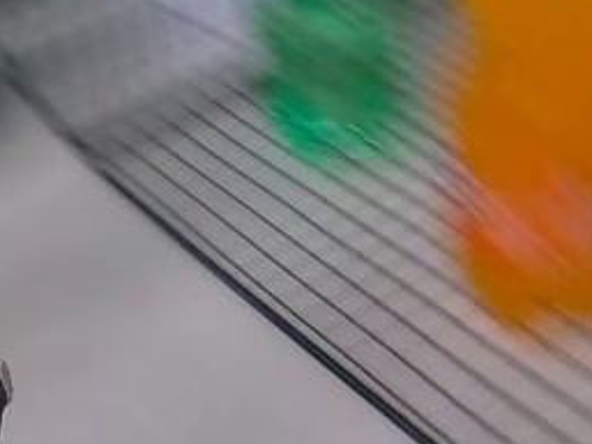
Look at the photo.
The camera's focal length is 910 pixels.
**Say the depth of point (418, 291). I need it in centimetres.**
31.0

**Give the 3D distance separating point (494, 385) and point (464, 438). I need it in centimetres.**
2.4

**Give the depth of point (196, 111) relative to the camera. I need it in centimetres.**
43.7

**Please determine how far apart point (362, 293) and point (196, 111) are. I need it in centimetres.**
16.1

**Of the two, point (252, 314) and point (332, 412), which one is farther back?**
point (252, 314)

